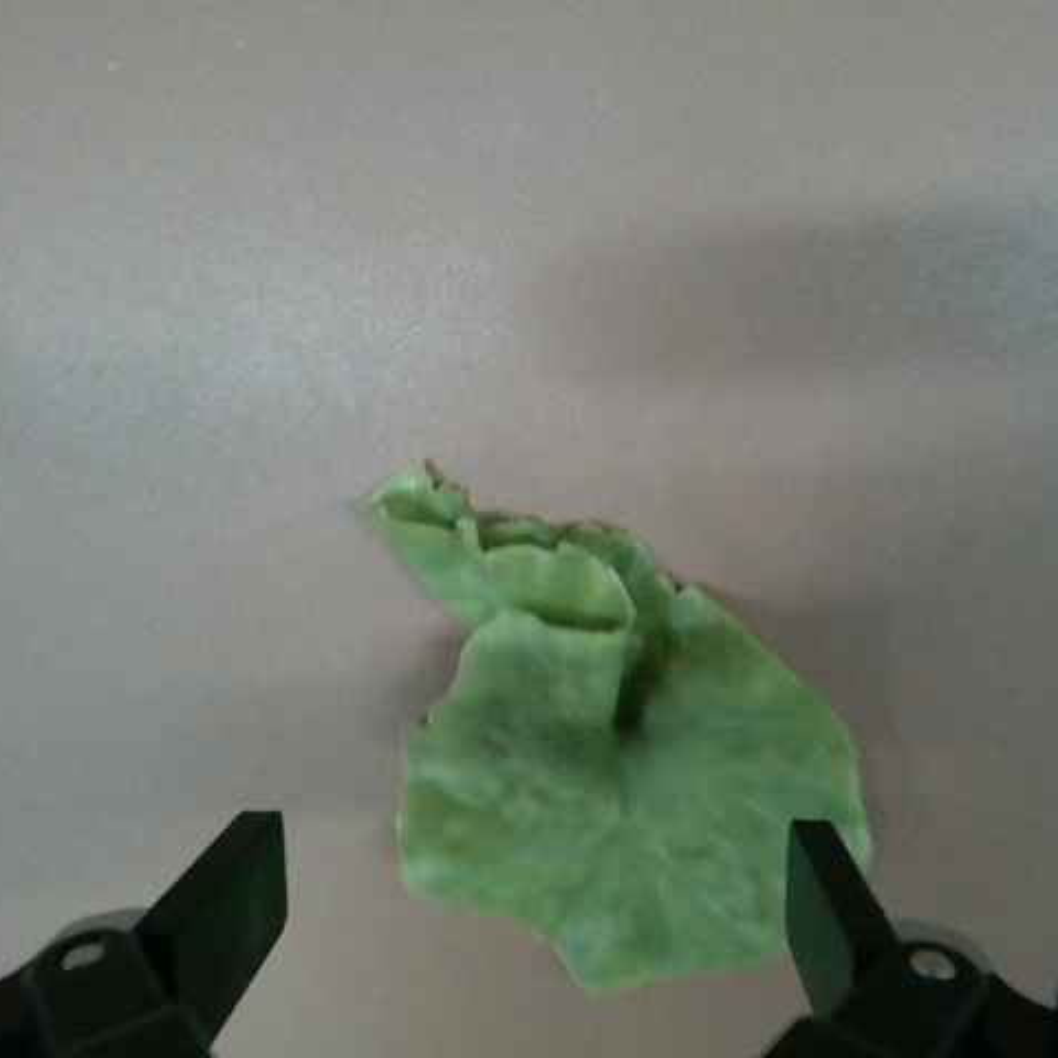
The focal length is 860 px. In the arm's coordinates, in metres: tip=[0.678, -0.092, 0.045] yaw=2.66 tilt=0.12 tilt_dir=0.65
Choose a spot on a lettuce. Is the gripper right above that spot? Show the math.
Lettuce: at (618, 772)
Going straight down, the gripper lands at: (557, 764)
Error right in the image ≈ 0.015 m
Error up in the image ≈ -0.003 m
Image right, in the arm's axes = (cos(yaw), sin(yaw)) = (cos(2.66), sin(2.66)) = (-0.886, 0.463)
Image up, in the arm's axes = (-sin(yaw), cos(yaw)) = (-0.463, -0.886)
Move = error right × image right + error up × image up = 0.015 × (-0.886, 0.463) + (-0.003) × (-0.463, -0.886) = (-0.012, 0.010) m
Target = tip + move = (0.678, -0.092) + (-0.012, 0.010) = (0.666, -0.082) m
Distance to move = √((-0.012)² + 0.010²) = 0.016 m
Lined up (within 0.02 m)? 0.016 < 0.02, so yes
